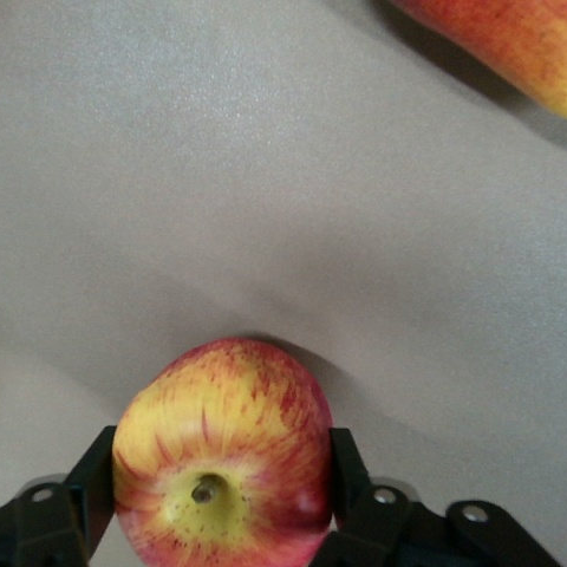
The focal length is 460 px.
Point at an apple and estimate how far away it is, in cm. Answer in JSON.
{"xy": [221, 445], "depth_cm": 12.3}
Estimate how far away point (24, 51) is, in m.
0.168
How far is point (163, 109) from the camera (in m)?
0.164
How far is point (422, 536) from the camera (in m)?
0.104
